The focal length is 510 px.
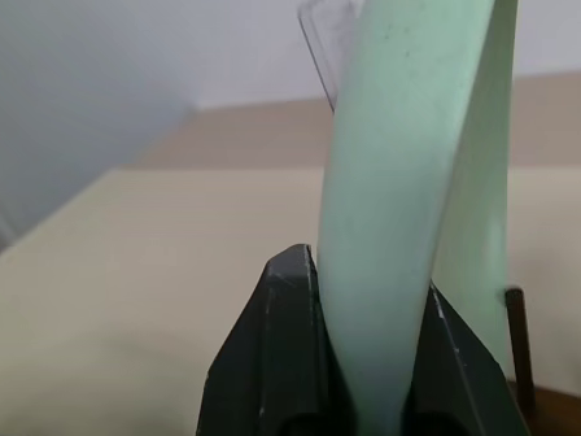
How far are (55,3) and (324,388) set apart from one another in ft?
3.359

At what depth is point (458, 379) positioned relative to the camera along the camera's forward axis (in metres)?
0.059

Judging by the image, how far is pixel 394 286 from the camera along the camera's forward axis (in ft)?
0.198

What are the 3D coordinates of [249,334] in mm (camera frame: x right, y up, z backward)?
(-5, -15, -66)

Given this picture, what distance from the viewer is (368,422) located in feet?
0.207

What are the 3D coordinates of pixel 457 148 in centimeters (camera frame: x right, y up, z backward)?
(1.9, 0.8, -5.9)

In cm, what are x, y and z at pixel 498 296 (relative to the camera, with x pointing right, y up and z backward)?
(7.6, -2.9, -18.9)

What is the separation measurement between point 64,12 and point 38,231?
1.432 ft

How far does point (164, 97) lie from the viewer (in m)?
0.923

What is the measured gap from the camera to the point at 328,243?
0.066m

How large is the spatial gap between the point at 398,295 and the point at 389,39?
0.102 ft

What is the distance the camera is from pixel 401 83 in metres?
0.061

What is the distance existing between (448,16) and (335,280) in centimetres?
3.4

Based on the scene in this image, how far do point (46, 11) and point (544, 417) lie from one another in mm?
1001

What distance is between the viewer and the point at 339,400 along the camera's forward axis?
0.065 metres

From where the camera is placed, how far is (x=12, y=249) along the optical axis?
0.682m

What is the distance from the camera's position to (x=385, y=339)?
2.40 inches
